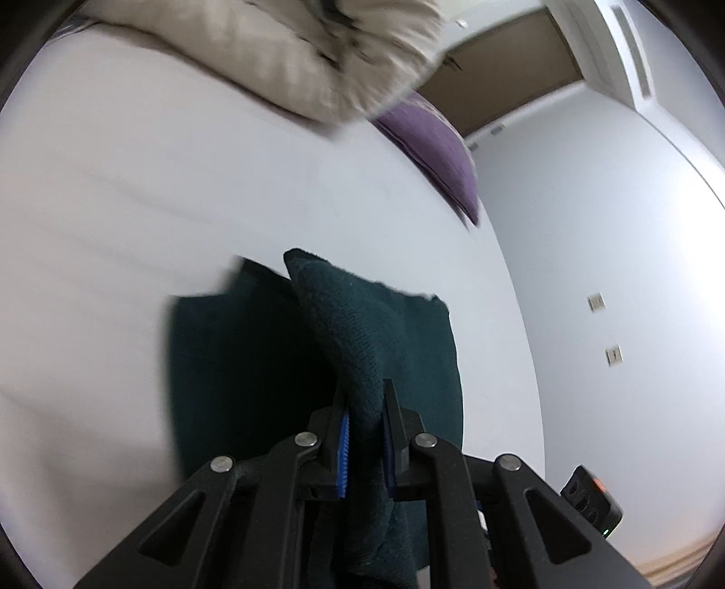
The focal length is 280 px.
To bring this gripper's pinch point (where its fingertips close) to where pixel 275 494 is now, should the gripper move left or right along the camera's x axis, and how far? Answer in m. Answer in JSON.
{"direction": "left", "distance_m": 0.021}

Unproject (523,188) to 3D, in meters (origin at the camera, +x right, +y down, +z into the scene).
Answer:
(1.156, -0.889, 1.615)

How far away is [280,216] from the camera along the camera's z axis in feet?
0.827

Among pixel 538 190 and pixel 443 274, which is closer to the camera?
pixel 443 274

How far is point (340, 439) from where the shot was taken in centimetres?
7.9

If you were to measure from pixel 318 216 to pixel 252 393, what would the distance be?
0.672 ft

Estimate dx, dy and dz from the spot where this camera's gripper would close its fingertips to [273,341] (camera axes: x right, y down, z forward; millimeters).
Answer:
(-63, -14, 56)

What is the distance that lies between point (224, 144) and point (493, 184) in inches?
83.70

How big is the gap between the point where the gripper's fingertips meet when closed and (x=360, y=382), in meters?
0.023

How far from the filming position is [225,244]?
0.199 meters

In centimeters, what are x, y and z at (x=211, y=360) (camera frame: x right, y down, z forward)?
(-9.7, 3.1, 15.7)

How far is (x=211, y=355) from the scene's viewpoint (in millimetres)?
158

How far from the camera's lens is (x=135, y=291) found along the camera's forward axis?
0.446 ft

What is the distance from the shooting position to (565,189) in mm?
1371

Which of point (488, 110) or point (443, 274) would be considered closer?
point (443, 274)

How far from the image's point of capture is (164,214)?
0.538 ft

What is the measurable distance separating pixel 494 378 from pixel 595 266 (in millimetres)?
1315

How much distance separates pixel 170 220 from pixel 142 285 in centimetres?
5.8

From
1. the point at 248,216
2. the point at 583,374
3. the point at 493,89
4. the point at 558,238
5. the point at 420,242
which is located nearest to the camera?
the point at 248,216

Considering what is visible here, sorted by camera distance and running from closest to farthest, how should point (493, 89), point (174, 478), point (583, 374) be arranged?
point (174, 478) < point (583, 374) < point (493, 89)

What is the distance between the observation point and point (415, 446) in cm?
7.4

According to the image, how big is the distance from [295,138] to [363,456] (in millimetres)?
370

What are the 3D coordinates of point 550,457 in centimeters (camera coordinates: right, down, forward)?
(99.3, 76.9, 107.0)

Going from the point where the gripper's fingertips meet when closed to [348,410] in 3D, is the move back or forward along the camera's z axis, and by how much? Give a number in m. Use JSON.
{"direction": "back", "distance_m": 0.031}

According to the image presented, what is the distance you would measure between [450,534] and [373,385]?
71 millimetres

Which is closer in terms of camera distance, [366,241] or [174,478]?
[174,478]

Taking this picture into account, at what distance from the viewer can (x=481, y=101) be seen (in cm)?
168.7
